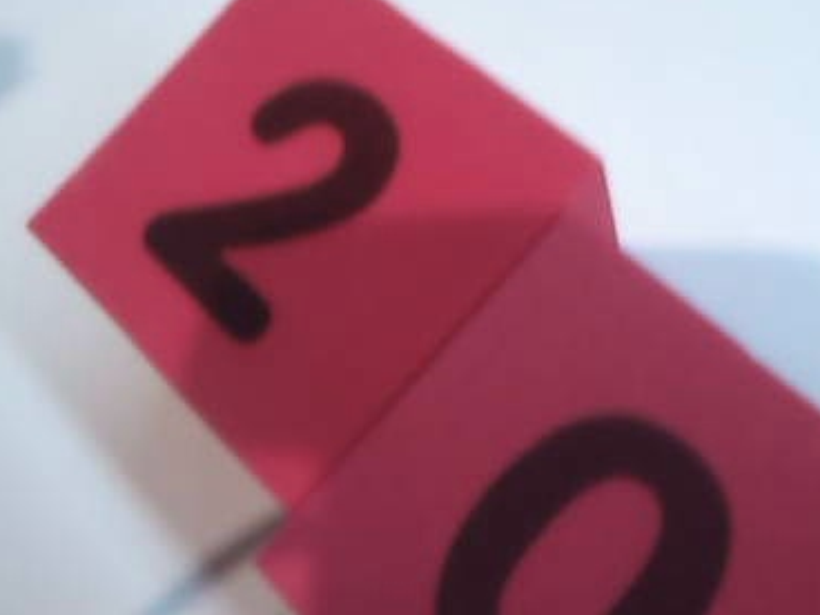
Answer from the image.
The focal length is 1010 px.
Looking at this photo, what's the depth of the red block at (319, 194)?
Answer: Approximately 11.3 centimeters.
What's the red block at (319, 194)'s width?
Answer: Approximately 4.8 centimeters.
